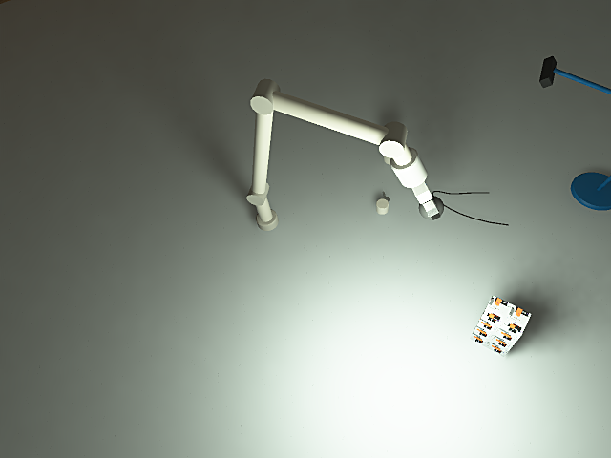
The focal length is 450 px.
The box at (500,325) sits 108 centimeters from the camera.
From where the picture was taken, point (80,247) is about 156 centimeters away.
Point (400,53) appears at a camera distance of 192 centimeters.
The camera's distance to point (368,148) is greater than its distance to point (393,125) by 65 centimeters.
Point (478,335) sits 118 centimeters from the camera.
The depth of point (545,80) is 115 centimeters.
